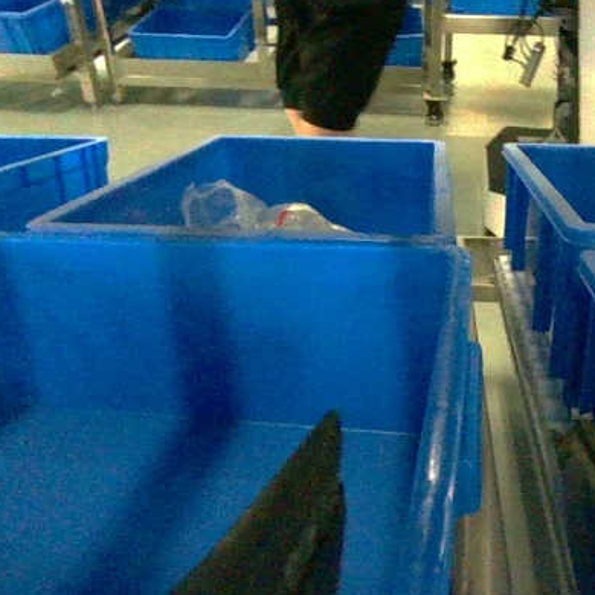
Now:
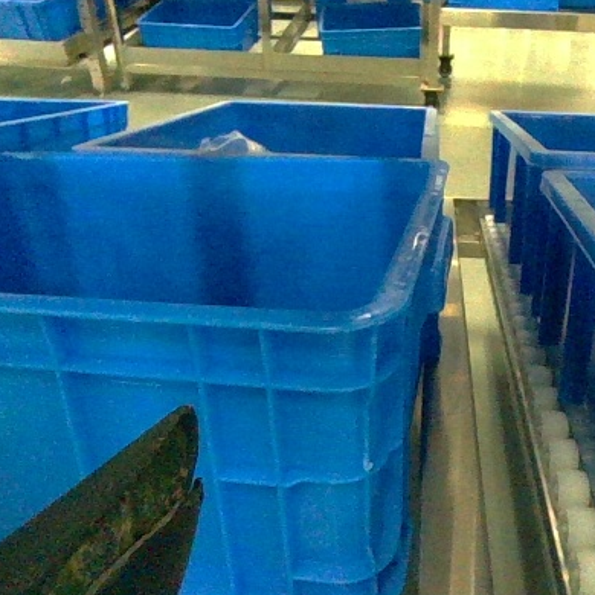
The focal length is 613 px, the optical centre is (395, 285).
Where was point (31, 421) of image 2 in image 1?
out of view
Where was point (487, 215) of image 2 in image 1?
[502, 256]
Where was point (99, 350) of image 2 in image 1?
out of view
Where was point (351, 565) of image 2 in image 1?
out of view
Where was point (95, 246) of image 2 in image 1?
[56, 340]
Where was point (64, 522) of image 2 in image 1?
on the gripper
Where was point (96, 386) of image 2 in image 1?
out of view
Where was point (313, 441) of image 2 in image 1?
out of view
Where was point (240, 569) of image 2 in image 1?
out of view
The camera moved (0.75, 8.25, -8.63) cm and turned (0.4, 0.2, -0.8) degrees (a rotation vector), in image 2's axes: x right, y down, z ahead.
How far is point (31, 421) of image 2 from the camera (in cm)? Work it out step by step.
Match in image 1: out of view, so can't triangulate
Depth by eye ≈ 26.1 cm
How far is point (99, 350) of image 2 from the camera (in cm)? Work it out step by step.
Match in image 1: out of view, so can't triangulate
Depth by eye ≈ 24.2 cm
